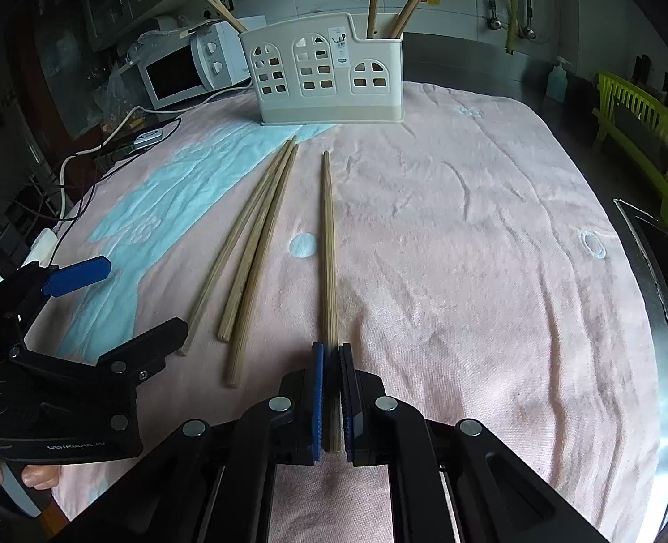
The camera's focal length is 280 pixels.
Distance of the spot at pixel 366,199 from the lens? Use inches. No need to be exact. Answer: Estimated at 8 in.
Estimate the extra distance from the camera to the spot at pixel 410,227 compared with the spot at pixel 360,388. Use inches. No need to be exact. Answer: About 3 in.
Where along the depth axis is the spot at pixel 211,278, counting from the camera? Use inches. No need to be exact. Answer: 6 in.
